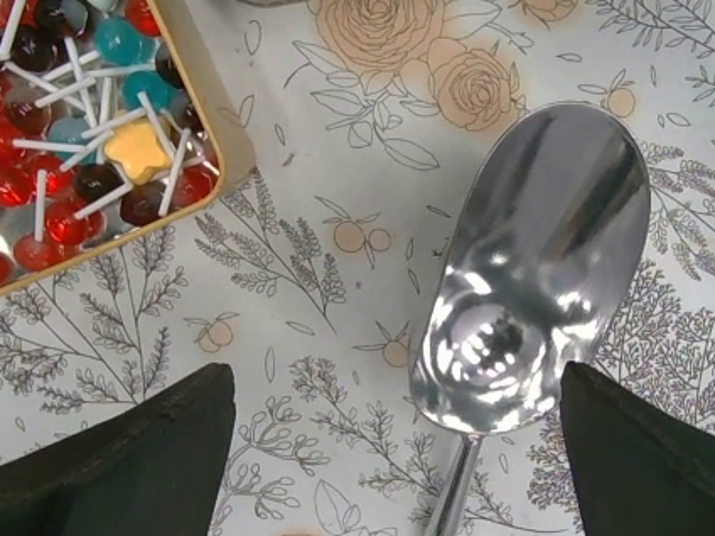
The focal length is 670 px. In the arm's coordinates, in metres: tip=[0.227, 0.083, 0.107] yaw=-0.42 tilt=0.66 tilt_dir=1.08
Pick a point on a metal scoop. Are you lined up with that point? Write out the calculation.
Metal scoop: at (543, 253)
Going straight down, the gripper lands at: (386, 288)
Gap right in the picture ≈ 0.043 m
Gap up in the picture ≈ 0.022 m
Picture right, in the arm's axes = (cos(yaw), sin(yaw)) = (cos(-0.42), sin(-0.42)) = (0.913, -0.408)
Picture up, in the arm's axes = (-sin(yaw), cos(yaw)) = (0.408, 0.913)
Move = gap right * picture right + gap up * picture up = 0.043 * (0.913, -0.408) + 0.022 * (0.408, 0.913) = (0.048, 0.003) m
Goal = tip + move = (0.227, 0.083) + (0.048, 0.003) = (0.275, 0.086) m
Distance to move = sqrt(0.048^2 + 0.003^2) = 0.048 m
Lined up (within 0.02 m)? 0.048 >= 0.02, so no
